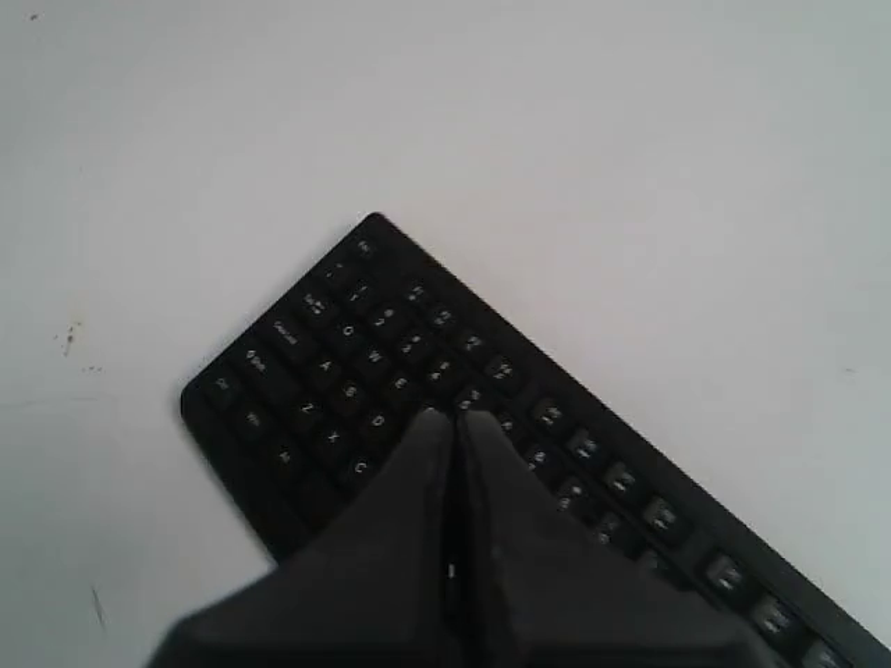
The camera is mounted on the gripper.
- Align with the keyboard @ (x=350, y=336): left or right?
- left
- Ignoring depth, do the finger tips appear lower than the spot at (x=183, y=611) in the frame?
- no
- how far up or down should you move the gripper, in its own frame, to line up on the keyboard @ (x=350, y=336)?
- 5.2 cm down
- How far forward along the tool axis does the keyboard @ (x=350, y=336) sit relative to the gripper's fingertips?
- 19.8 cm
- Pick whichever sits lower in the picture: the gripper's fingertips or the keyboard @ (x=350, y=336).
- the gripper's fingertips
